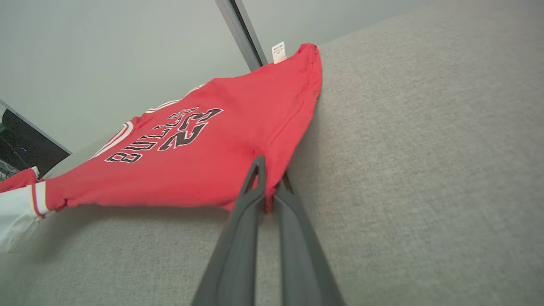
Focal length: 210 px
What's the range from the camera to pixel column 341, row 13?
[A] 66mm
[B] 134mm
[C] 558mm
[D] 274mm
[C] 558mm
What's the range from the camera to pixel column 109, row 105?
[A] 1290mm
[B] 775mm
[B] 775mm
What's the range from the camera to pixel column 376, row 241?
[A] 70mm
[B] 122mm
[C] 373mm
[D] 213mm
[B] 122mm
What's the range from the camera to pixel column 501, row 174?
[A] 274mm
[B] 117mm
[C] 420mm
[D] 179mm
[B] 117mm
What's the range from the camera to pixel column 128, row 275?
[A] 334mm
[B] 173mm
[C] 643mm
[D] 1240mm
[B] 173mm
